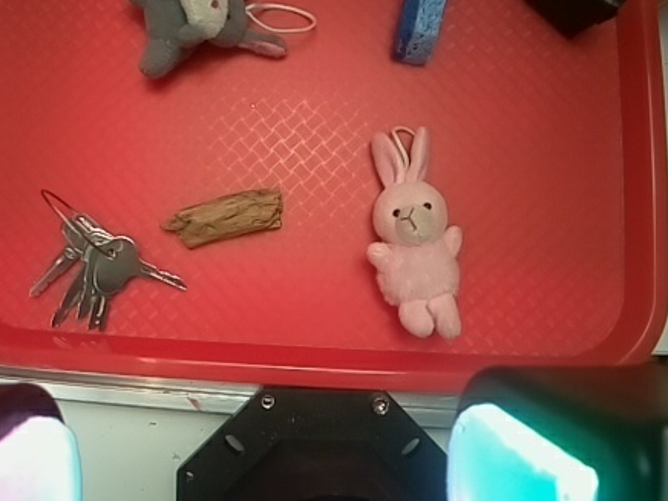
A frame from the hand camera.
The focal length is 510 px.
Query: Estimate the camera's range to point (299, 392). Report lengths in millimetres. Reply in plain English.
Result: The depth is 280 mm.
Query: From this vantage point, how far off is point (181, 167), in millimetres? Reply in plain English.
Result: Approximately 292 mm.
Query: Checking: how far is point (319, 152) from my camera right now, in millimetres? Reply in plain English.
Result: Point (319, 152) sits about 305 mm away.
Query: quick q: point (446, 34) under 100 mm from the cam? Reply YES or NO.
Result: NO.
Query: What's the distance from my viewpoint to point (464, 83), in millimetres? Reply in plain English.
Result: Maybe 322 mm.
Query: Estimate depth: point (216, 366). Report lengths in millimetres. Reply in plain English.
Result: It's about 272 mm away.
